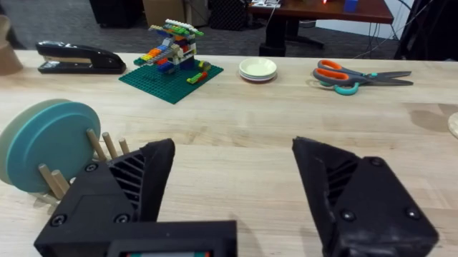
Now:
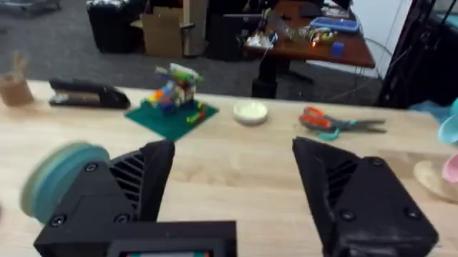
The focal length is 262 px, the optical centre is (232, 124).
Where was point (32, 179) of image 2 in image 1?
[3, 141]
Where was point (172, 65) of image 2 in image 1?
[167, 21]
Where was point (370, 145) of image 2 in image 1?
[395, 99]
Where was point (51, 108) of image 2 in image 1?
[40, 75]
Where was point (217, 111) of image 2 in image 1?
[220, 69]
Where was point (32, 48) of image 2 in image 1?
[32, 28]
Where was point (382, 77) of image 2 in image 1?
[398, 37]
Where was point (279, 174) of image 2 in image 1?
[292, 133]
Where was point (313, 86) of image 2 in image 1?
[324, 51]
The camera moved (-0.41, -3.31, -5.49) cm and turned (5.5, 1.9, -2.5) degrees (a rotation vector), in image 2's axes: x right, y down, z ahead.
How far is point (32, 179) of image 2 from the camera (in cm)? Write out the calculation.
In image 1: (3, 141)
Lens distortion: small
With the camera's turn undone = (3, 141) rotated by (-5.5, -1.9, 2.5) degrees = (-16, 157)
Shift in x = -16 - 32 = -48 px
Pixels from centre = -16 - 232 = -248 px
Depth = (focal length · move right - pixels from centre · move ahead) / shift = (262 · (-0.41) - (-248) · (-5.49)) / (-48) = (-107.42 - 1361.52) / (-48) = -1468.94 / (-48) = 30.6 cm
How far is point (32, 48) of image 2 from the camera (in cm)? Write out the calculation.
In image 1: (32, 28)
Lens distortion: small
With the camera's turn undone = (32, 28) rotated by (-5.5, -1.9, 2.5) degrees = (28, 45)
Shift in x = 28 - 32 = -4 px, too small to triangulate
Estimated depth ≈ 331.1 cm
